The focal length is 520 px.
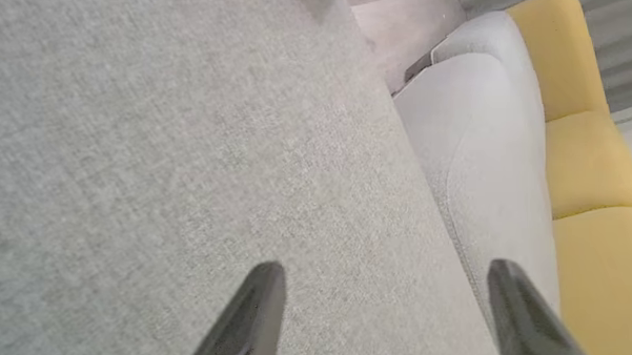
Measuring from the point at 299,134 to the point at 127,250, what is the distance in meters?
0.111

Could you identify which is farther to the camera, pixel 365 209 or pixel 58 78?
pixel 365 209

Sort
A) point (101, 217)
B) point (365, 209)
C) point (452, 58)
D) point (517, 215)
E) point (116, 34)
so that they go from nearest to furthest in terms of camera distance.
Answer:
1. point (101, 217)
2. point (116, 34)
3. point (365, 209)
4. point (517, 215)
5. point (452, 58)

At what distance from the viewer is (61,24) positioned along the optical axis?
16.0cm

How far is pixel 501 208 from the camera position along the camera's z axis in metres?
0.738

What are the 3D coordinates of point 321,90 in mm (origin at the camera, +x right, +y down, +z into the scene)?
(4, -45, 282)

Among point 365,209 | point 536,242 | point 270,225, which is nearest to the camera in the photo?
point 270,225

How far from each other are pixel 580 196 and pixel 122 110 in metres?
1.832

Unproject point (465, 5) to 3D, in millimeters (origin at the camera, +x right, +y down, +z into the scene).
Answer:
(1017, -1162, 3516)

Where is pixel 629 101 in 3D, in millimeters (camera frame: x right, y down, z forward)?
(2161, -540, 3366)

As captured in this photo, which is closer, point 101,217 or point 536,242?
point 101,217

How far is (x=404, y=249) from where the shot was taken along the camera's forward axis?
307 mm

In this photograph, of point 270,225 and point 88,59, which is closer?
point 88,59

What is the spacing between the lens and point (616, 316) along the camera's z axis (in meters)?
1.076

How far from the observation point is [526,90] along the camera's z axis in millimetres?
1709

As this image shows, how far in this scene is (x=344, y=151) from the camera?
27.8cm

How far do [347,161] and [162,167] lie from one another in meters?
0.126

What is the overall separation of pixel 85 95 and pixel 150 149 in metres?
0.023

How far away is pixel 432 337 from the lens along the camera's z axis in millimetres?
299

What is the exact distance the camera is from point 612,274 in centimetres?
122.6

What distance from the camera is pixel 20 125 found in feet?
0.458

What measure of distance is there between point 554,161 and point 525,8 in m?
0.981

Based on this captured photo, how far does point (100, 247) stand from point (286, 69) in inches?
5.46
